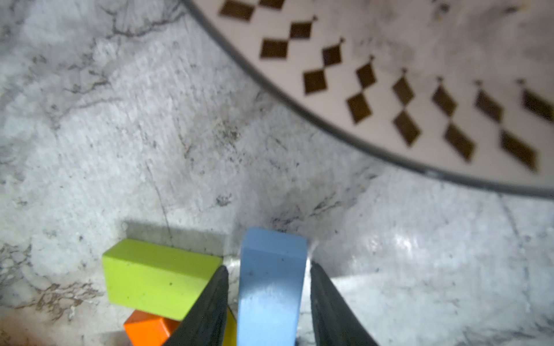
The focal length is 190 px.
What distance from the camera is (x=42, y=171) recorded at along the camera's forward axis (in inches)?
4.41

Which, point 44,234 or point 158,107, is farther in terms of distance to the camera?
point 44,234

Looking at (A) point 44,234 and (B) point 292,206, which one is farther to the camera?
(A) point 44,234

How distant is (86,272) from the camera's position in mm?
125

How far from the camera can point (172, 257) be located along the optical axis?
0.100 metres

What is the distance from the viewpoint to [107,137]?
10.0 cm

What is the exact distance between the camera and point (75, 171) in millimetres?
108

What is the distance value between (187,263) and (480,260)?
0.133m

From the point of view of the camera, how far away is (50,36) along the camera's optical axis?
0.093 meters

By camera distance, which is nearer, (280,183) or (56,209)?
(280,183)

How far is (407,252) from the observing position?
8.8cm

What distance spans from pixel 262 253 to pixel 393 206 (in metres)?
0.060

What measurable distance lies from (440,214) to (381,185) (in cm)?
2.7

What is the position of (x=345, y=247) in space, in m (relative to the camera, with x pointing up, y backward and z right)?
(-0.035, -0.092, 0.036)

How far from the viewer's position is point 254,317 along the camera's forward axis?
0.084 meters

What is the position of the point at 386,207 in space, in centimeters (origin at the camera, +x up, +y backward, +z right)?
(-1.6, -8.5, 5.1)

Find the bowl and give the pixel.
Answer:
[389,89]

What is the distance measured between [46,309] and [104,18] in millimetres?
189

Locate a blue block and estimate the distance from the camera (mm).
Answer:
[273,248], 80 mm

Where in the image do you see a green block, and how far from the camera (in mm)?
(156, 275), 95 mm
